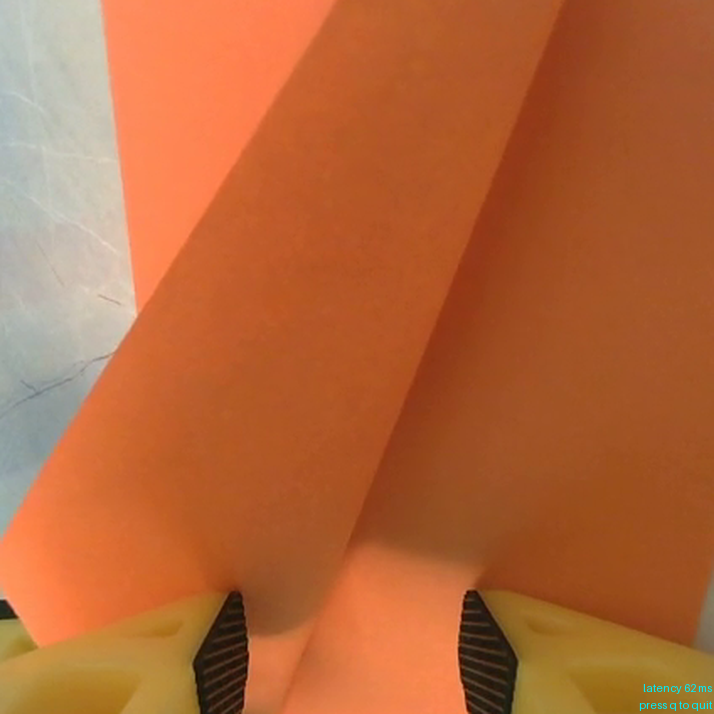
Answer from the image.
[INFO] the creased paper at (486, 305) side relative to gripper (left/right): Right
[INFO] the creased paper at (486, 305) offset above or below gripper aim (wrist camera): 4.7 cm up
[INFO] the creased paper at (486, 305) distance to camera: 7.3 cm
